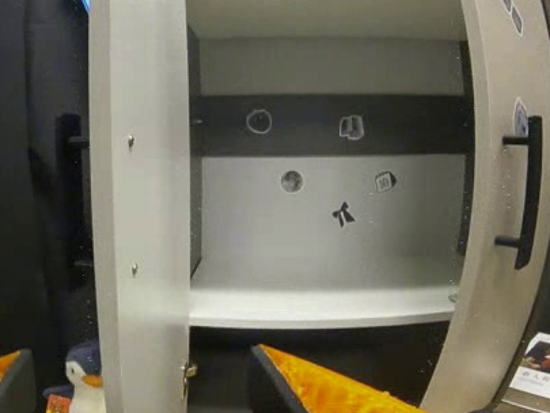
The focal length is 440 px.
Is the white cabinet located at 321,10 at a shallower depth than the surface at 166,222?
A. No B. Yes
A
